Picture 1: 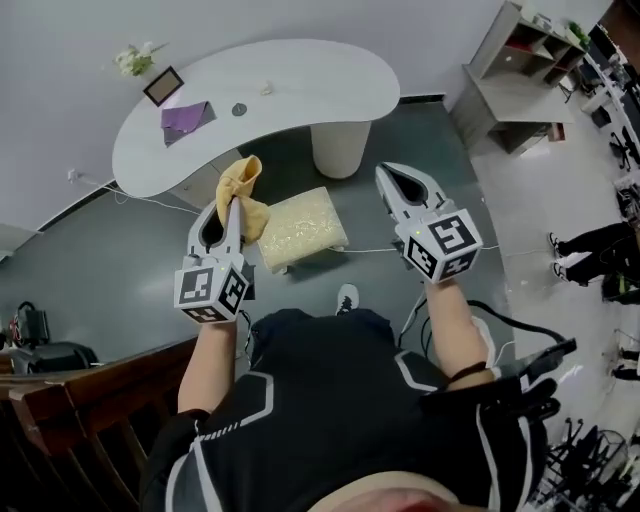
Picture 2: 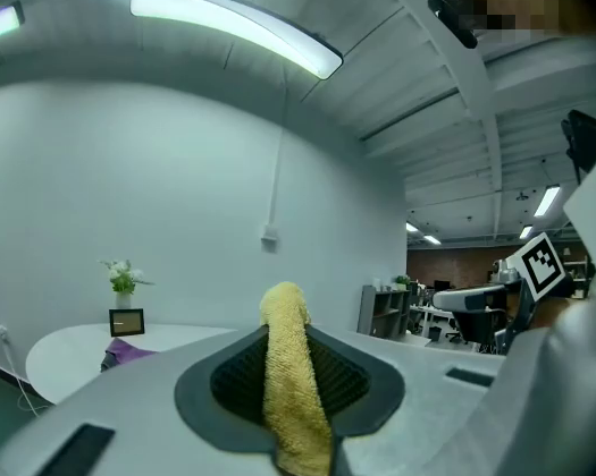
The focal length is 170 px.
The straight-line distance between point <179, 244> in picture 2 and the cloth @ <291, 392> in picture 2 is 91.6 cm.
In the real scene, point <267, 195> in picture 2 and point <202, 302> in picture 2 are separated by 74.4 cm, point to point.
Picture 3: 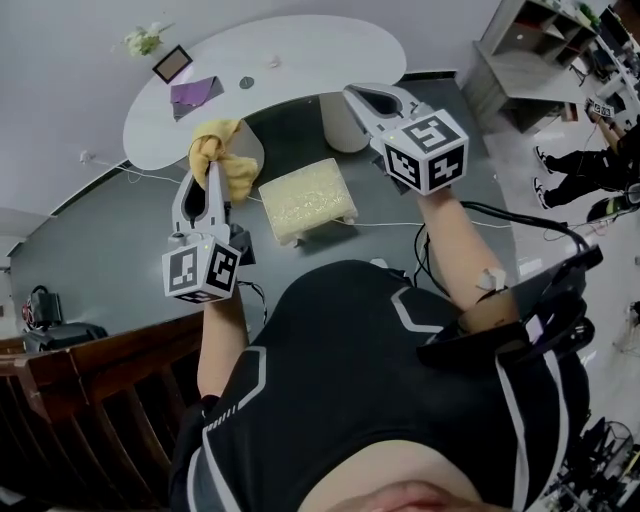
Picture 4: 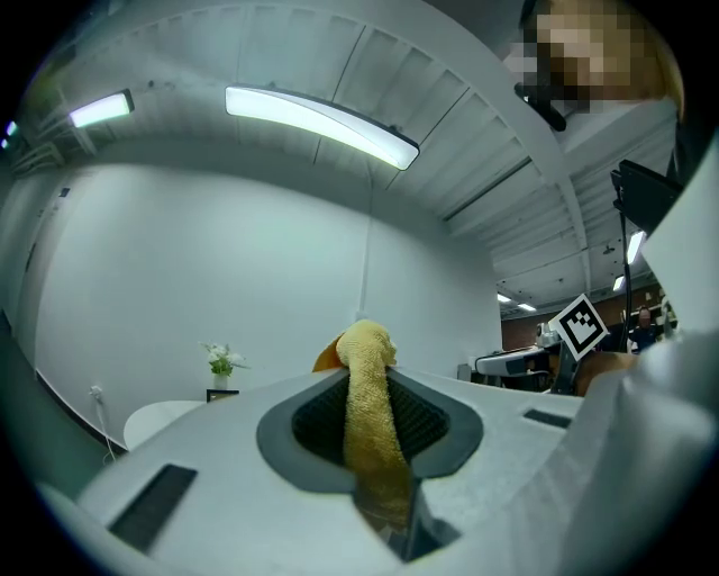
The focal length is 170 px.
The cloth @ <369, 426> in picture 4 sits 7.6 cm from the camera.
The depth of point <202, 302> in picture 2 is 80.1 cm.
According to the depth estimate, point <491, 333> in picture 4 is 167.5 cm from the camera.
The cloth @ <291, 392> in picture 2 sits 7.8 cm from the camera.
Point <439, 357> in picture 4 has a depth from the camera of 128.3 cm.
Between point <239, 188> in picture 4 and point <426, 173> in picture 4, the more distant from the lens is point <426, 173> in picture 4.
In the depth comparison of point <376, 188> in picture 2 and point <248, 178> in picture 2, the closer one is point <248, 178> in picture 2.
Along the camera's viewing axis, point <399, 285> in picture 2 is 175.2 cm out.
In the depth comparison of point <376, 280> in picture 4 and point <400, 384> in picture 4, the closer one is point <400, 384> in picture 4.
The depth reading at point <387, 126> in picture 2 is 147.3 cm.
